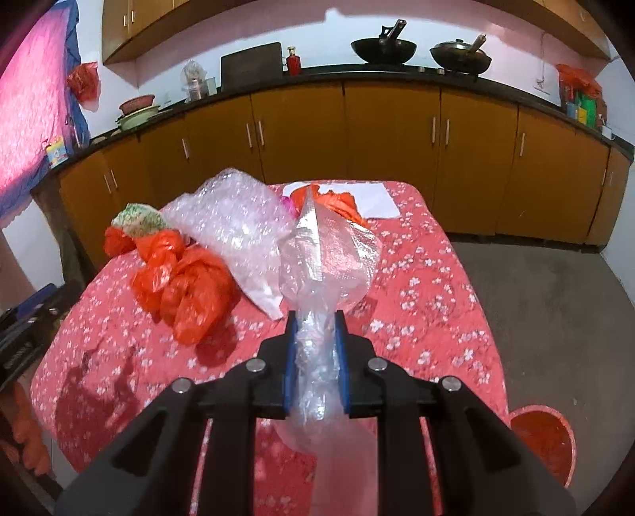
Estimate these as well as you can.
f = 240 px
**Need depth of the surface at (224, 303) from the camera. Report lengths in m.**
0.190 meters from the camera.

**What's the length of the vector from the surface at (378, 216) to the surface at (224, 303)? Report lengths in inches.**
approx 9.4 inches

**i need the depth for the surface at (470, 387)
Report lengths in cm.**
13.6 centimeters, roughly.

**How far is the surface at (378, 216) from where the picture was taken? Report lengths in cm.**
I'd estimate 33.3 centimeters.

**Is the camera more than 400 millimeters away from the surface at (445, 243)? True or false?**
false

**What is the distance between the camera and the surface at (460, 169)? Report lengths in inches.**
Around 33.2 inches.

